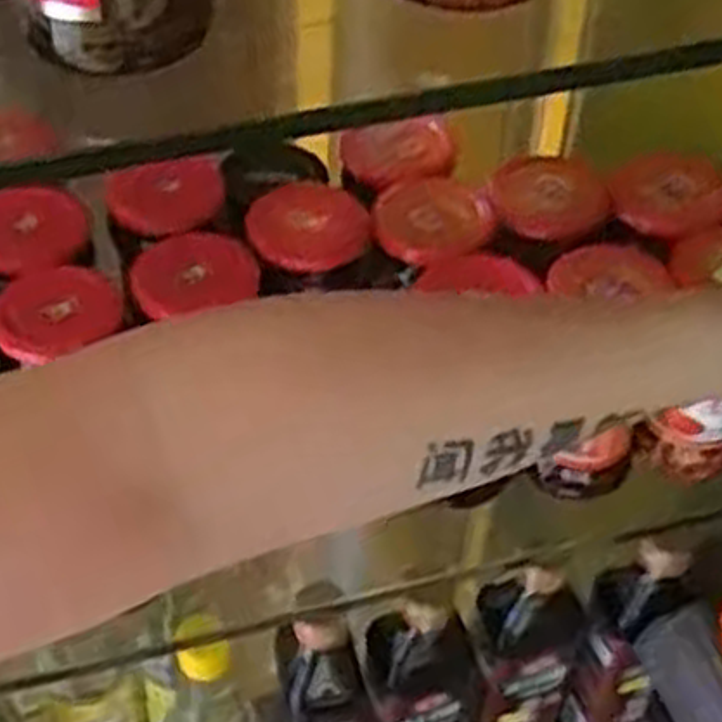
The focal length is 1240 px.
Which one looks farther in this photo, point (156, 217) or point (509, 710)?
point (509, 710)

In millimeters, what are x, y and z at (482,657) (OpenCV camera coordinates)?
(79, 196, 838)

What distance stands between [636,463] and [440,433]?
35.2 centimetres

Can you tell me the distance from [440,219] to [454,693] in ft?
1.068

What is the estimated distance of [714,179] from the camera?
684 mm

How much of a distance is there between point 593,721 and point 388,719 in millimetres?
172

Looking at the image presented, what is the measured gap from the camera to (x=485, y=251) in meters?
0.660

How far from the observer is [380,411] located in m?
0.398

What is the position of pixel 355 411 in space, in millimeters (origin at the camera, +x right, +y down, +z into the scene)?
(-2, 16, 392)

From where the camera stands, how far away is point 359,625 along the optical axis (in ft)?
2.621

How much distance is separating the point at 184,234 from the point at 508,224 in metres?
0.175

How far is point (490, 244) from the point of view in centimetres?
66.4

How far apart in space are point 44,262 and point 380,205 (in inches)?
7.27

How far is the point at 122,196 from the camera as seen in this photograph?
0.667 m

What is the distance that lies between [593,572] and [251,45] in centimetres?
42.1

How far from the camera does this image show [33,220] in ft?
2.198

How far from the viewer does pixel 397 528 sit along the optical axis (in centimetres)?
84.5

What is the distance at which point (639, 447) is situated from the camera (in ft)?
2.401

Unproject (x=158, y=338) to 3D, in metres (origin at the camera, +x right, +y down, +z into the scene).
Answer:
(-0.062, -0.007, 0.376)
